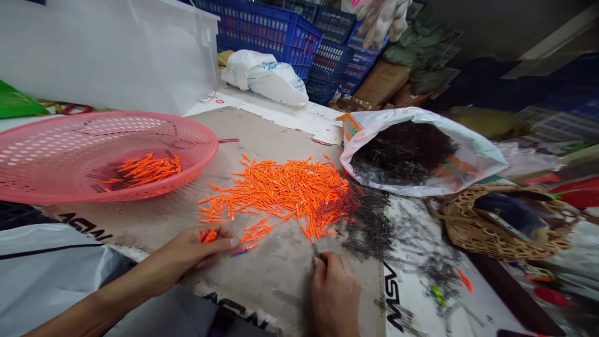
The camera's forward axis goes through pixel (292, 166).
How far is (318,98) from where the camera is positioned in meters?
2.097

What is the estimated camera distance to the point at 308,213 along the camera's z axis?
0.364 meters

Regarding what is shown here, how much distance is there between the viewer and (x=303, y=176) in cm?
43.5

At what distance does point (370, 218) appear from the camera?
36.9 centimetres

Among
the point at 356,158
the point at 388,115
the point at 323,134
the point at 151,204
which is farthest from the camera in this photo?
the point at 323,134

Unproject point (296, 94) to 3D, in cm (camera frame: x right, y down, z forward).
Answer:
(2.2, -48.9, 75.2)

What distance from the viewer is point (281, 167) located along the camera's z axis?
45.7 cm

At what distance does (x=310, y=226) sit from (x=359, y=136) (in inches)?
12.88

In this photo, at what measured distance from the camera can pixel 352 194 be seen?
0.430m

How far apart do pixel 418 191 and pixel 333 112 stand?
0.907m

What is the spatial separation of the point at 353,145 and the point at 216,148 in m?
0.350

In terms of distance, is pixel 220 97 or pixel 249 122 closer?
pixel 249 122

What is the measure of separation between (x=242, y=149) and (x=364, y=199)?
42.6cm

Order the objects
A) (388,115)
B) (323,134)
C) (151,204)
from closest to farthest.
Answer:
1. (151,204)
2. (388,115)
3. (323,134)

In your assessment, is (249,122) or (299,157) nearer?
(299,157)

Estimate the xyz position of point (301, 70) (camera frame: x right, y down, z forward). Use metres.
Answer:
(0.078, -1.157, 1.323)

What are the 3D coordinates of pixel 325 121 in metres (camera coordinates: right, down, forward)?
(0.196, -0.362, 0.877)

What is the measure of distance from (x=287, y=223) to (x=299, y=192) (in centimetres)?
10.8

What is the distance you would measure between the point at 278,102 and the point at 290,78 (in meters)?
0.185

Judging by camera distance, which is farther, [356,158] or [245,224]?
[356,158]

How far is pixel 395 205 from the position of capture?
45.4 cm

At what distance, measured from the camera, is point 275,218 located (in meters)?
0.337

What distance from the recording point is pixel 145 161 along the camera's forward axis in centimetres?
35.0
